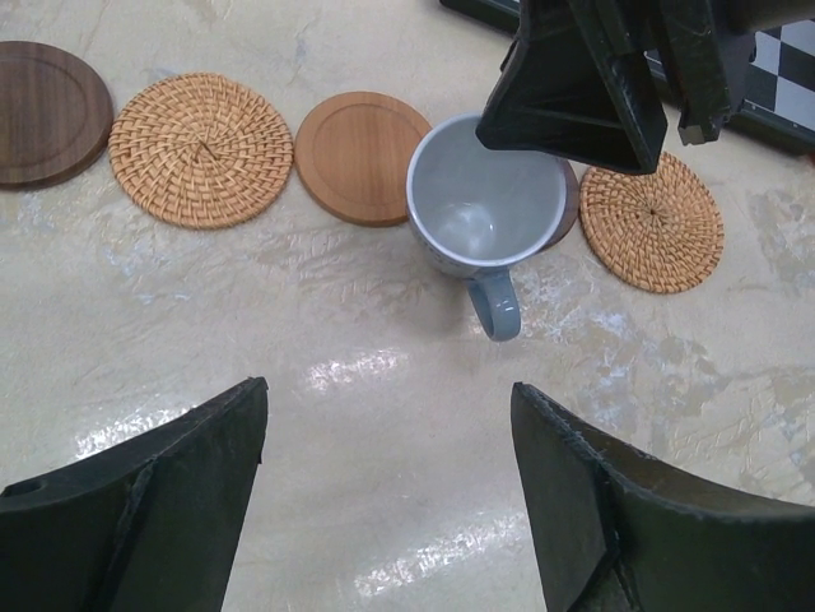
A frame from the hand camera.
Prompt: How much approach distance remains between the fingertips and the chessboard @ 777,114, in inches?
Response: Estimated 10.4 inches.

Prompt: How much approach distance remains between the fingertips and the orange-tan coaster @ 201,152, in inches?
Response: Estimated 6.8 inches.

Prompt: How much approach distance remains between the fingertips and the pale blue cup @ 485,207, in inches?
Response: Estimated 5.1 inches.

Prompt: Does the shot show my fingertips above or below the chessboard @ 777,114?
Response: In the shot, the fingertips are below the chessboard @ 777,114.

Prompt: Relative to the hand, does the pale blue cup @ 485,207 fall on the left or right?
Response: Right, I think.

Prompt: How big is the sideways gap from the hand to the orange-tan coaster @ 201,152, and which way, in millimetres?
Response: It comes to 112 millimetres left.

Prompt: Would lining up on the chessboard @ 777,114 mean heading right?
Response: Yes.

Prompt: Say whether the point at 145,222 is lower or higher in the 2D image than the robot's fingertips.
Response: The point at 145,222 is higher in the 2D image.

